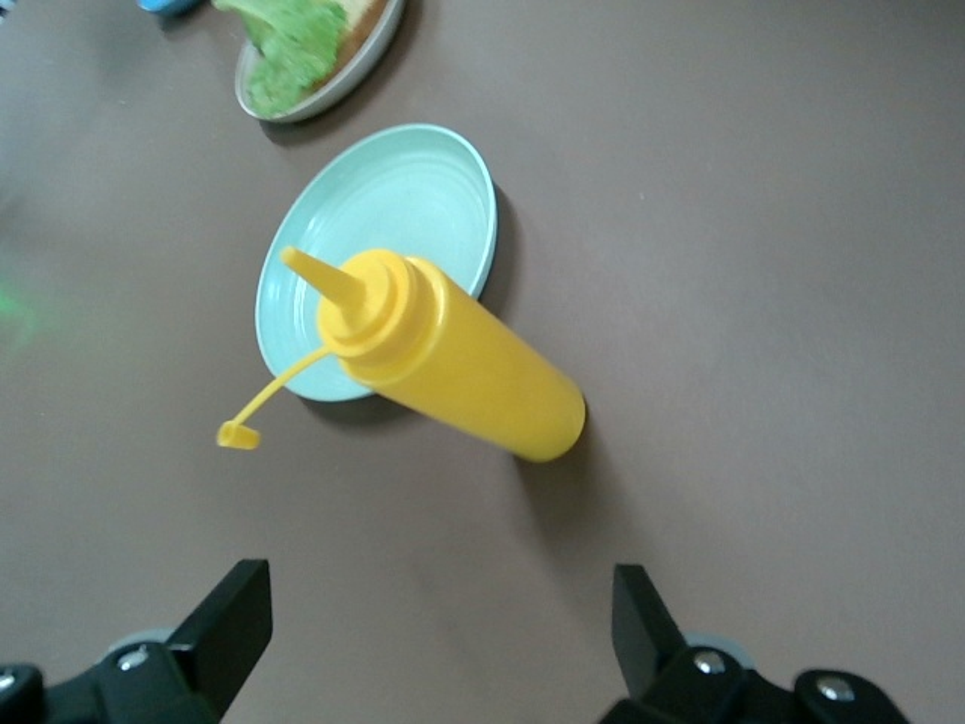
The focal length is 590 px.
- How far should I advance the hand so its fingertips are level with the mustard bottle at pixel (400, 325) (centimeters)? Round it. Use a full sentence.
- Moving straight along its axis, the tool tip reaches the level of the mustard bottle at pixel (400, 325) after 2 centimeters.
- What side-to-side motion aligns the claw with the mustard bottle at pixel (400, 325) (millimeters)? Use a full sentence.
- To line the gripper up with the mustard bottle at pixel (400, 325), it needs to move 14 millimeters left.
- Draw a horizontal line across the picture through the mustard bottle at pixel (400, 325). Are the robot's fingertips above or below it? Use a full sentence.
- In the picture, the robot's fingertips are below the mustard bottle at pixel (400, 325).
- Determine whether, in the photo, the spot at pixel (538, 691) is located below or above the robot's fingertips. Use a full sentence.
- In the photo, the spot at pixel (538, 691) is below the robot's fingertips.
